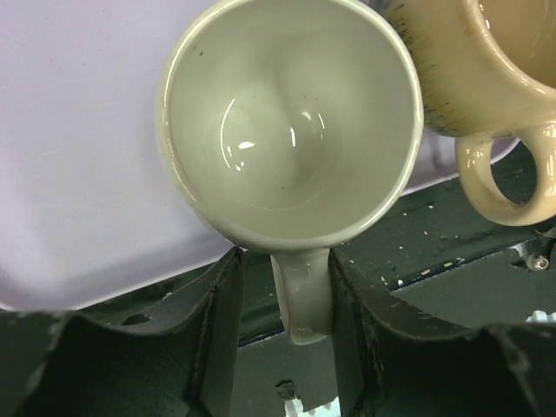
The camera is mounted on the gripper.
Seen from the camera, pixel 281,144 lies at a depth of 16.1 centimeters.
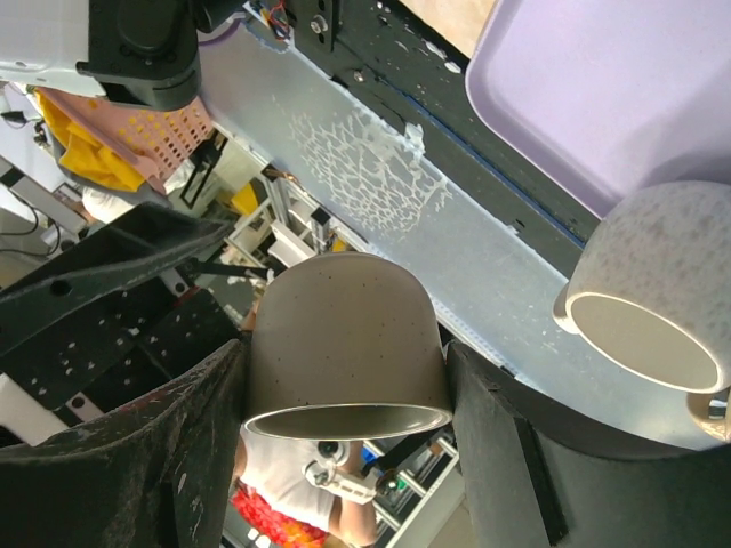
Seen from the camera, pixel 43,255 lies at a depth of 67.0 centimeters.
